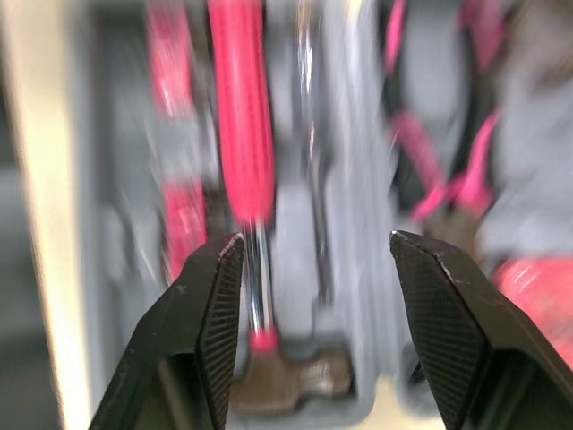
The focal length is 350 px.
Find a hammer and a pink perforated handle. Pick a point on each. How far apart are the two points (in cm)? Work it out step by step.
Hammer: pixel (275, 382), depth ≈ 15.9 cm
Pink perforated handle: pixel (235, 18), depth ≈ 15.9 cm
Difference across the image ≈ 16.7 cm
Depth difference = 15.9 − 15.9 = 0.0 cm
Straight-line distance = √(difference across the image² + depth difference²) = √(16.7² + 0.0²) = 16.7 cm
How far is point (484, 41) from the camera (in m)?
0.175
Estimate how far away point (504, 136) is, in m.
0.175
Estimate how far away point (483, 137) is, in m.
0.173
